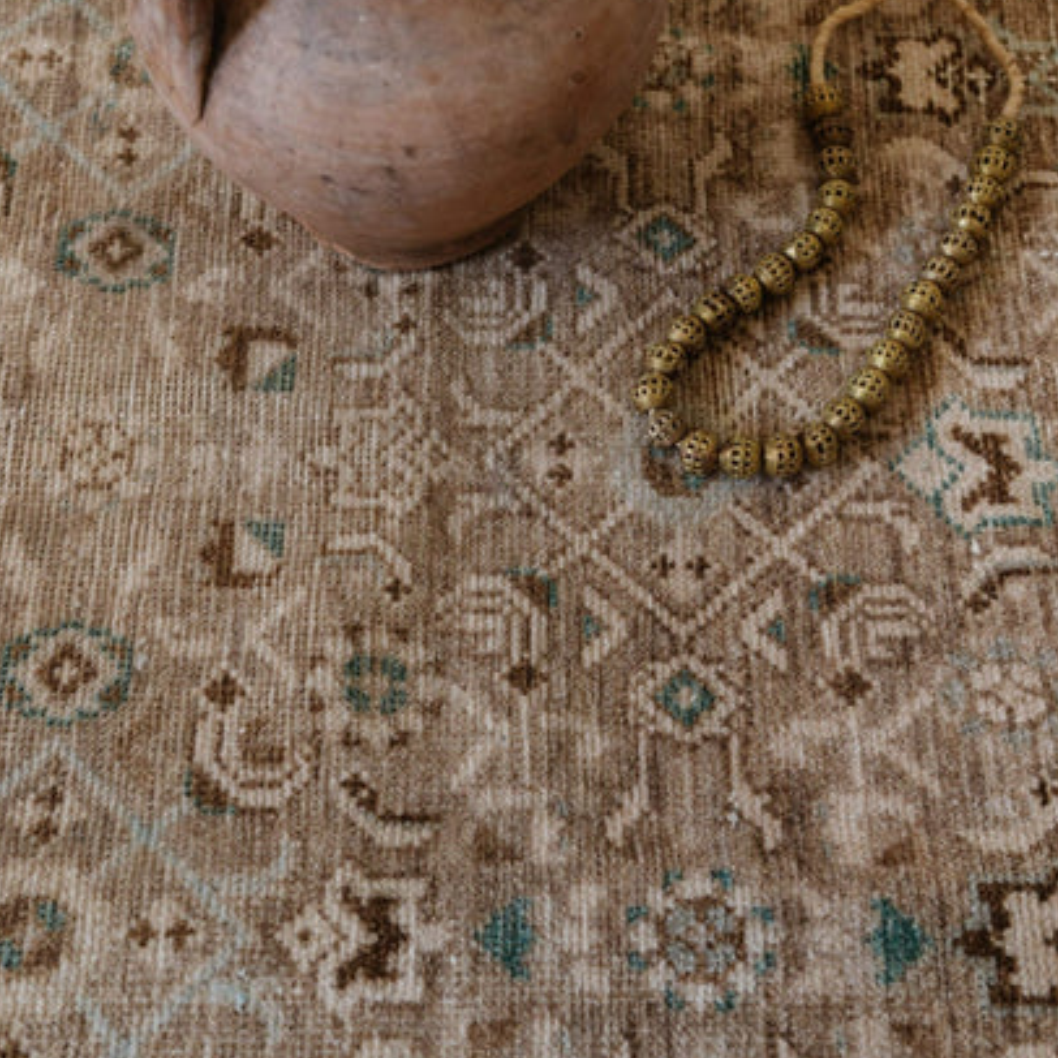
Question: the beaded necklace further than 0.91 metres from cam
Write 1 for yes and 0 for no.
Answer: 1

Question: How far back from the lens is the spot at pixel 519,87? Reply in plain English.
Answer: About 1.11 metres.

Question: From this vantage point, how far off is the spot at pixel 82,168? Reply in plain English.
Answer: It's 1.32 metres away.

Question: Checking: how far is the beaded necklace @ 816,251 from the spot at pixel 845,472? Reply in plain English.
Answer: It comes to 0.11 metres.

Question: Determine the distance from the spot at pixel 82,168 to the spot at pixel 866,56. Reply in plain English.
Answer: Roughly 0.41 metres in a straight line.

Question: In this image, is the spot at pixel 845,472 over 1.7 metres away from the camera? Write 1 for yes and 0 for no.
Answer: 0

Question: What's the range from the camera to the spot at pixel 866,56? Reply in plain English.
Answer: Maybe 1.36 metres.

